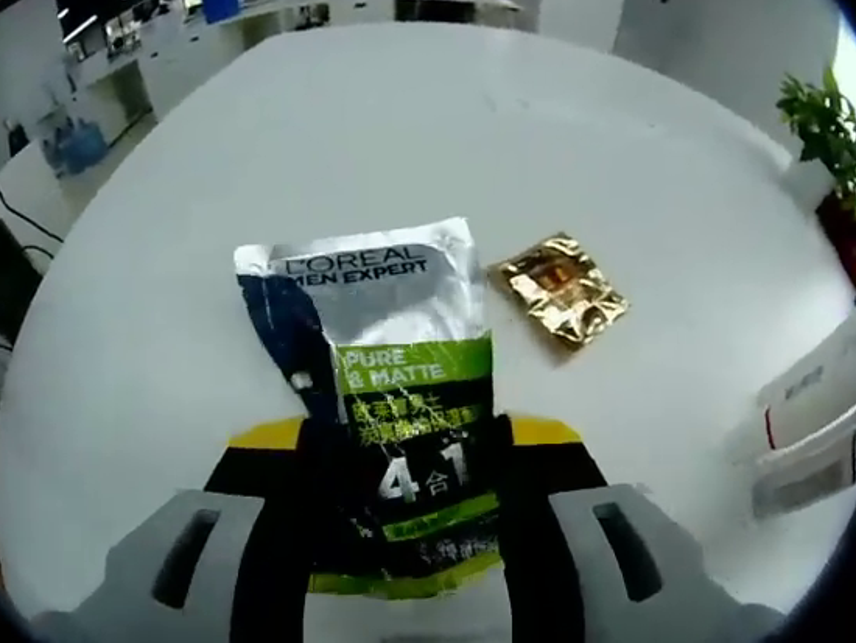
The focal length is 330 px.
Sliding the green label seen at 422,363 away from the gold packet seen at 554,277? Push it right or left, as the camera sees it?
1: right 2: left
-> 2
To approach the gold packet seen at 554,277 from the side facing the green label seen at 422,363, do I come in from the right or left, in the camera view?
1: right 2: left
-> 2
